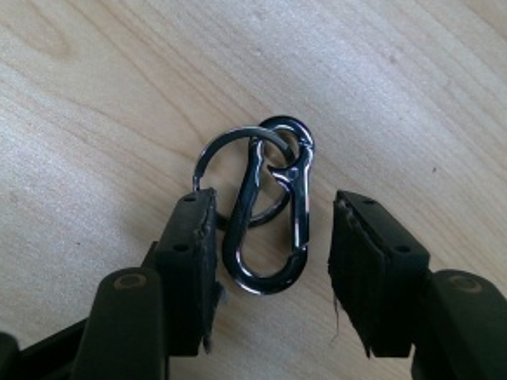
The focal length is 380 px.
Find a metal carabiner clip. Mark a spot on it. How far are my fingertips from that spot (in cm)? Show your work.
Where the fingertips would meet: pixel (274, 230), depth: about 11.2 cm
Metal carabiner clip: pixel (292, 176), depth: about 10.2 cm
Forward = object depth - fingertip depth = 10.2 - 11.2 = -1.0 cm
Right of the fingertips: about 0.4 cm
Down from the fingertips: about -1.5 cm
Total distance = sqrt(forward^2 + right^2 + down^2) = sqrt((-1.0)^2 + 0.4^2 + (-1.5)^2) = 1.8 cm
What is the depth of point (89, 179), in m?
0.104
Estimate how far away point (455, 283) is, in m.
0.069
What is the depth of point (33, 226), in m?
0.104
